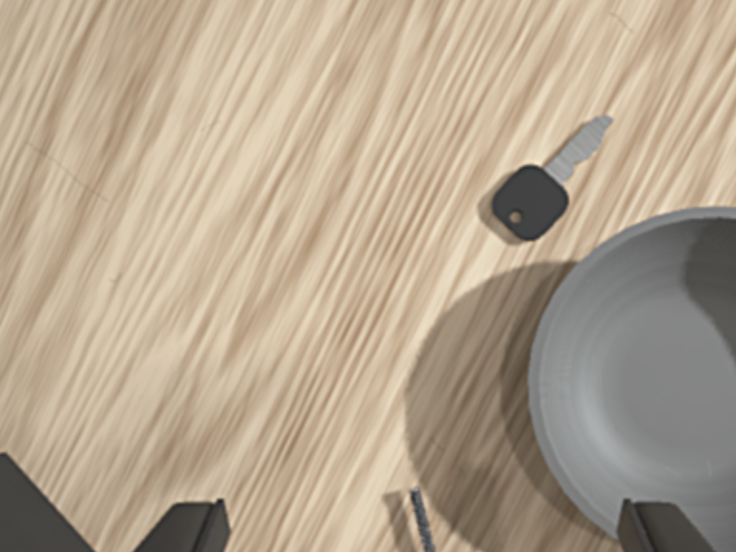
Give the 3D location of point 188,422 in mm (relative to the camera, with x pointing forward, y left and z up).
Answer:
(203, 60, -50)

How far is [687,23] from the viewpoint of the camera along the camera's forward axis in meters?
0.188

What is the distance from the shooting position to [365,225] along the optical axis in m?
0.200

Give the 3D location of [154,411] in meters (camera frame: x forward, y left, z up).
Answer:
(0.206, 0.072, -0.046)

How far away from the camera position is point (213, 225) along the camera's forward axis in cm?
21.1

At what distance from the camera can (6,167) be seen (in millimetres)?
230

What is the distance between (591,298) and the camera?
16.9 cm

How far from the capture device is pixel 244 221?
209 millimetres

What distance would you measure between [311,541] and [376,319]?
0.075 metres

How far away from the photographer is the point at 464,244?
0.192 meters

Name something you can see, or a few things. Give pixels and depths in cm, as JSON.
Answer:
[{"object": "key", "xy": [545, 186], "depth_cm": 18.7}, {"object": "bowl", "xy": [723, 380], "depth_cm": 16.7}]

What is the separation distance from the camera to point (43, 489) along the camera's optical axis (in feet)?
0.692
